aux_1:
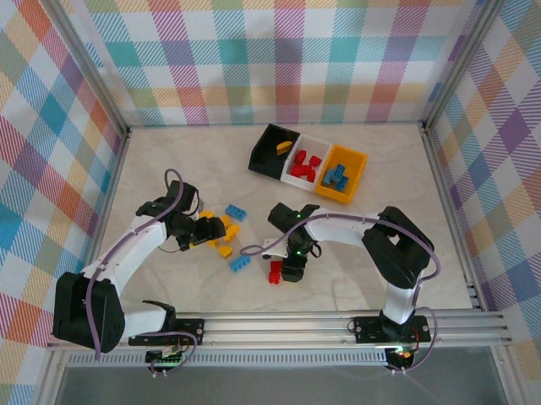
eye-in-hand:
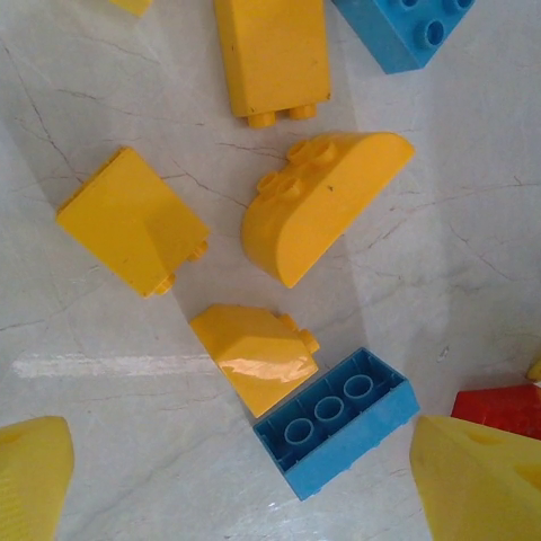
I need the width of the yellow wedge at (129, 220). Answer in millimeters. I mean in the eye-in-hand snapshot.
Roughly 39 millimeters.
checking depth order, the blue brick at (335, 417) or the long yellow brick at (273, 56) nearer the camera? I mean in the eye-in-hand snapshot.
The long yellow brick.
